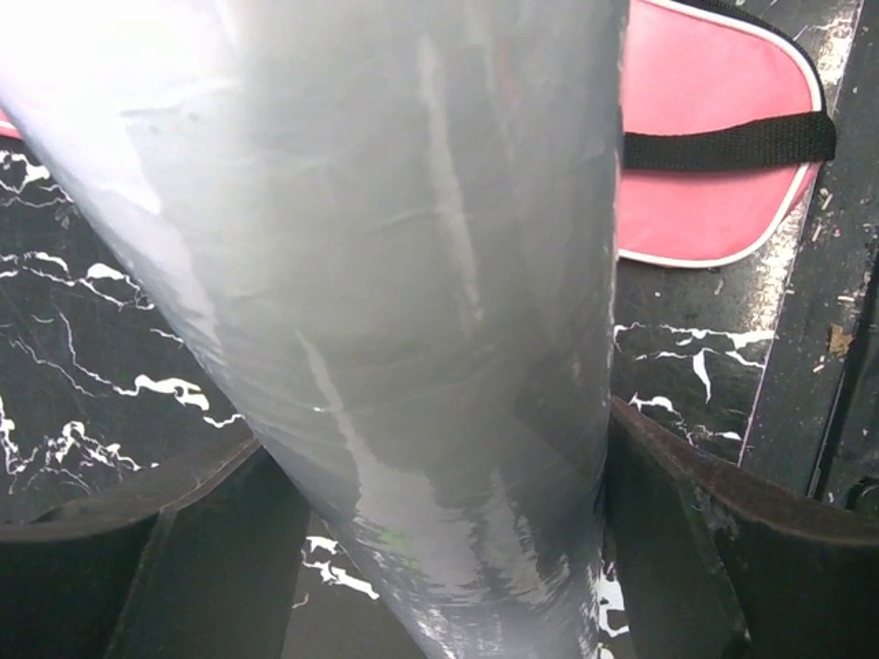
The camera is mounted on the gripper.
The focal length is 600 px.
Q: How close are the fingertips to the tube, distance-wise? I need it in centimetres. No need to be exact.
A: 10 cm
